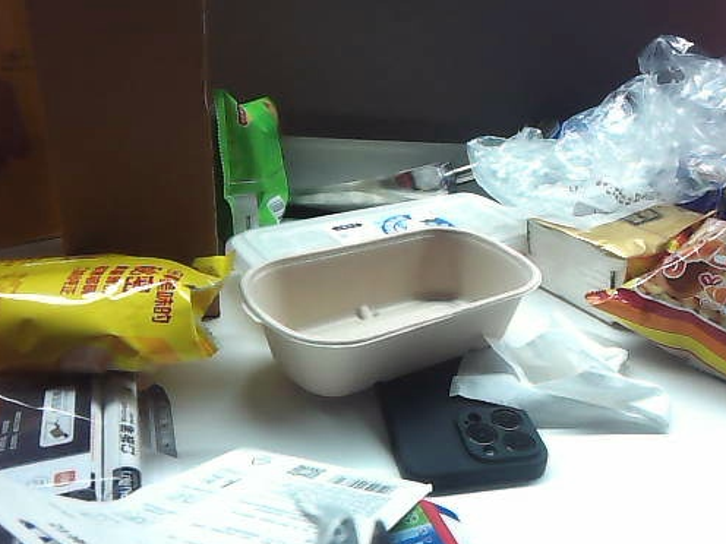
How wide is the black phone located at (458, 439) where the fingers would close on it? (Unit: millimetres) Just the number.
79

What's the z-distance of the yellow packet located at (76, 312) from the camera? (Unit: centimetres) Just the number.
33.0

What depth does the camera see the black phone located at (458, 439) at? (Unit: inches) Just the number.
14.0

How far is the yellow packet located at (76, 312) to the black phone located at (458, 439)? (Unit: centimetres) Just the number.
20.4

